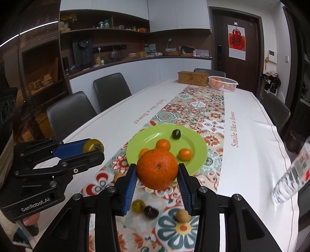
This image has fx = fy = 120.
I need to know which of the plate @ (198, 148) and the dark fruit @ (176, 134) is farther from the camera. The dark fruit
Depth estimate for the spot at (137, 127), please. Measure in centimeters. 45.1 centimeters
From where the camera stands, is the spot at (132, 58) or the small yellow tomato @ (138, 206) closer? The small yellow tomato @ (138, 206)
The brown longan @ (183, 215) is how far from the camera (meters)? 0.158 meters
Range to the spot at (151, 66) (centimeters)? 172.5 centimeters
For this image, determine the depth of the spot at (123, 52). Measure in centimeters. 166.4 centimeters
